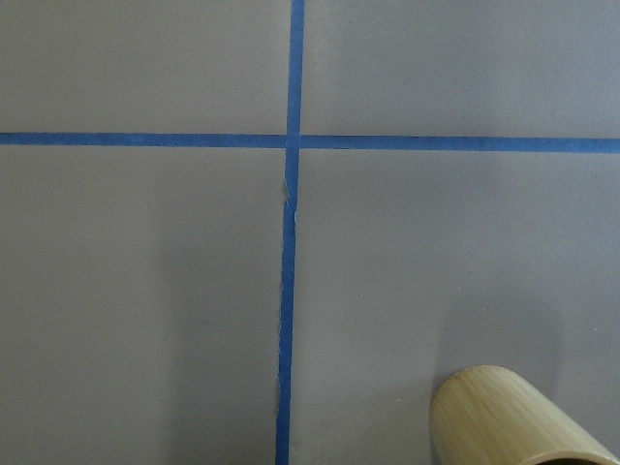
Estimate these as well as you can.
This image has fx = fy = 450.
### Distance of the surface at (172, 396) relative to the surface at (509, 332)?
25.5 cm

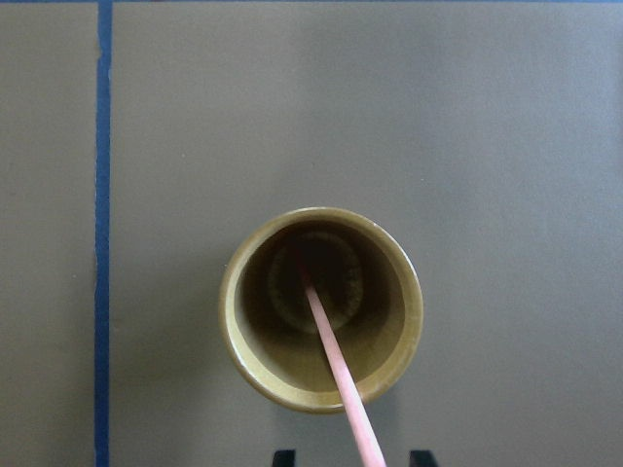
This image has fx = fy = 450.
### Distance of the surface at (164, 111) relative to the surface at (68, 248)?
11.5 cm

